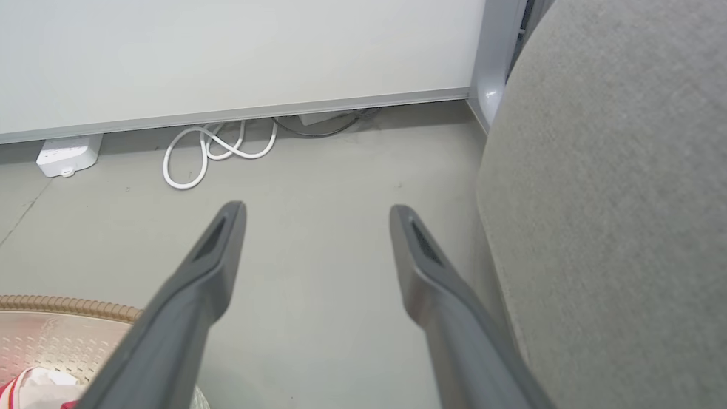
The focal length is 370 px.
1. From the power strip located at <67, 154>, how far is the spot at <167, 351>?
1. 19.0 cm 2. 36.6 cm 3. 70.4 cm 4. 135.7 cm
3
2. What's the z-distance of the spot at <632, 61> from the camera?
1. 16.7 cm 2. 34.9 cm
1
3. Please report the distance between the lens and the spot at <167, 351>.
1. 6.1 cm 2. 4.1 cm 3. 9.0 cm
1
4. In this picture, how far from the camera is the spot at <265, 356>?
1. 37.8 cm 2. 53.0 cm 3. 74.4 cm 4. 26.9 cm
1
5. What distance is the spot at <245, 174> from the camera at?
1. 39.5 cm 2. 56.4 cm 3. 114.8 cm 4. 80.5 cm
2
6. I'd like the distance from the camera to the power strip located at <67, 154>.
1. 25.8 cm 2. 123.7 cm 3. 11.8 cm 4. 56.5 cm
4
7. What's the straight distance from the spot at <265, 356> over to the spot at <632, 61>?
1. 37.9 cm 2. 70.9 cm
1
